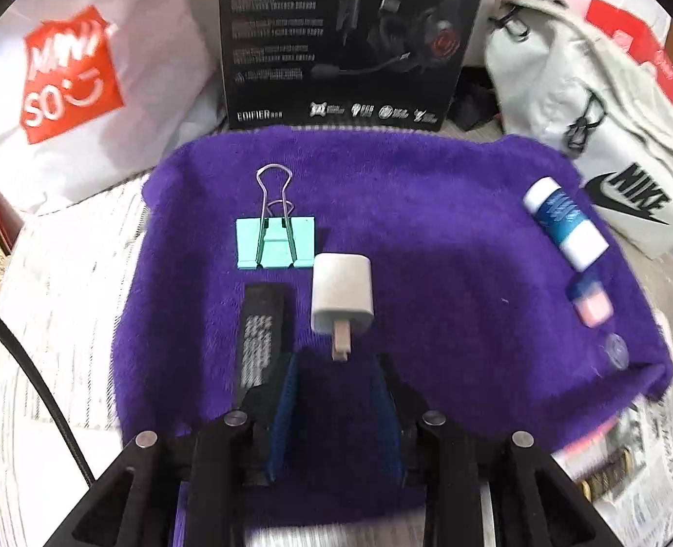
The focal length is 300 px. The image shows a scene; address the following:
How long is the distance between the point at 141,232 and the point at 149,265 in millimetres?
75

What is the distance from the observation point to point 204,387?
120 millimetres

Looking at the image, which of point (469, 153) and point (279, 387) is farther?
point (469, 153)

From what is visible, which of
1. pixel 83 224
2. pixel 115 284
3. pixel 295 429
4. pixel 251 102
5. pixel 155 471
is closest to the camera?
pixel 155 471

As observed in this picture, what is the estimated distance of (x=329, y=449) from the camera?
111mm

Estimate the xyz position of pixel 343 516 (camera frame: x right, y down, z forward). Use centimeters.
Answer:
(0.3, 10.1, 9.5)

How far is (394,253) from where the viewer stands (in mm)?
172

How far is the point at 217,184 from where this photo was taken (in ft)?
0.571

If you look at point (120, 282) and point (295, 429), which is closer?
point (295, 429)

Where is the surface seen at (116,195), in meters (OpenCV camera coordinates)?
(-0.179, -0.066, 0.190)

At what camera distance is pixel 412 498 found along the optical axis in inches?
3.99

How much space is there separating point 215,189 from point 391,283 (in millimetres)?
122

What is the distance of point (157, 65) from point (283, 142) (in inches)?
4.27

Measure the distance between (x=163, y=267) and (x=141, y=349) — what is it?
0.043 meters

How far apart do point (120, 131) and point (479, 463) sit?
25.6cm

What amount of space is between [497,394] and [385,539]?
9.1cm

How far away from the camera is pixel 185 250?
0.144m

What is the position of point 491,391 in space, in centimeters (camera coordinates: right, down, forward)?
(8.0, 6.0, 13.1)

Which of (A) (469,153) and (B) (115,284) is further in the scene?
(A) (469,153)

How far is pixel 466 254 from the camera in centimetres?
17.8

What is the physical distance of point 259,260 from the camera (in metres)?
0.153

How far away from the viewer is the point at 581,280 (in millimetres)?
160

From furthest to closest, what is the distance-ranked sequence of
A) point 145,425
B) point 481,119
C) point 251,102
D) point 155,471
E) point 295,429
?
point 481,119 > point 251,102 > point 295,429 > point 145,425 > point 155,471
